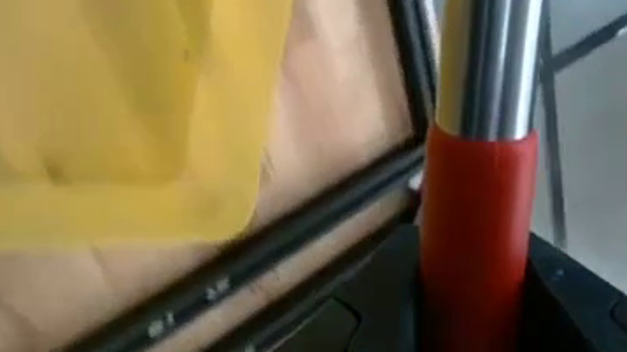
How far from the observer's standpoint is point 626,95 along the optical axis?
231.5cm

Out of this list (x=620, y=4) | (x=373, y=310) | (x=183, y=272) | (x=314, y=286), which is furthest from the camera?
(x=620, y=4)

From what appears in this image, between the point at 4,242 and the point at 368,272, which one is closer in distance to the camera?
the point at 368,272

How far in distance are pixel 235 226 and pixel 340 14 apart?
15.9 centimetres

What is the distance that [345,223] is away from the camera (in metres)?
0.408

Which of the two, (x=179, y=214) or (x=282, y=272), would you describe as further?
(x=282, y=272)

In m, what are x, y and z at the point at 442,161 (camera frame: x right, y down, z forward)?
(0.018, -0.002, 0.075)

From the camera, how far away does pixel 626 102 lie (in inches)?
91.87

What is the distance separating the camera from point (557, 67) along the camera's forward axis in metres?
1.964

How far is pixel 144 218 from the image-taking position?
0.942 feet

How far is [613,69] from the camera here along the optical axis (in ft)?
7.215

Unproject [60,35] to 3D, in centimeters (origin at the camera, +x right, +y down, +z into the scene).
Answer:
(-11.5, -6.6, 28.3)

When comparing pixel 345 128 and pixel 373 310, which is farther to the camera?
pixel 345 128

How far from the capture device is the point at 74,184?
306mm

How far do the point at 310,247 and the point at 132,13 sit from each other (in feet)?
0.614

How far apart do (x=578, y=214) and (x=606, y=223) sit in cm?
29.1

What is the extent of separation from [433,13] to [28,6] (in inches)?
9.47

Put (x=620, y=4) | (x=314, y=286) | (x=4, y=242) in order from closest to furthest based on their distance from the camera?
(x=4, y=242) → (x=314, y=286) → (x=620, y=4)

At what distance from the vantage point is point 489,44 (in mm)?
68

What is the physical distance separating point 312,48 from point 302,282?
0.160 metres

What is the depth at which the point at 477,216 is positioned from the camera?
7.4 centimetres

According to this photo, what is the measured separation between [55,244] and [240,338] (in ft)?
0.527

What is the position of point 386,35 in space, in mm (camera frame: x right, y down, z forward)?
(51, -98, 391)
